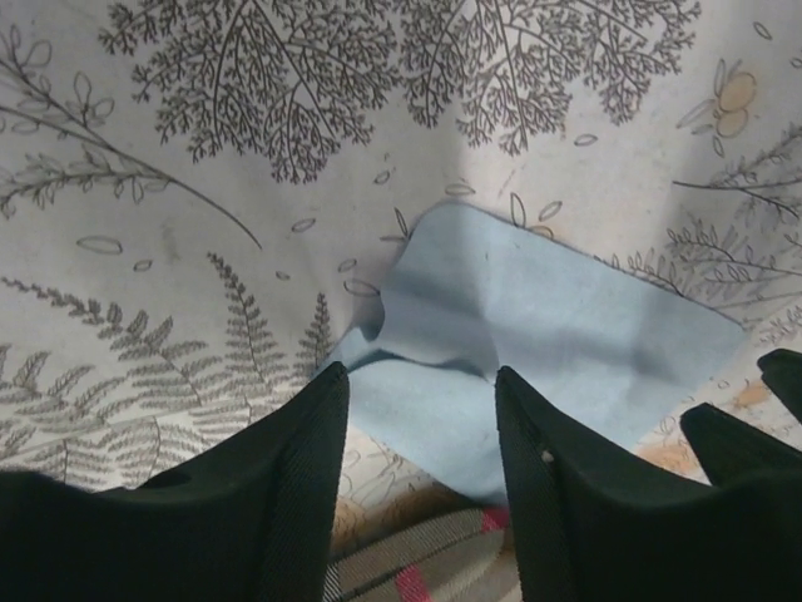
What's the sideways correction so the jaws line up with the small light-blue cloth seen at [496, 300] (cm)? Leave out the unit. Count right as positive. 2.1
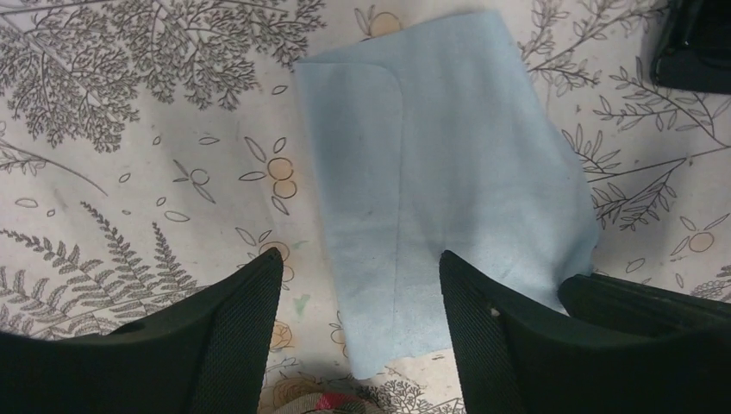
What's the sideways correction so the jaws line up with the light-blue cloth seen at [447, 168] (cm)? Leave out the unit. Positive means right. 3.2
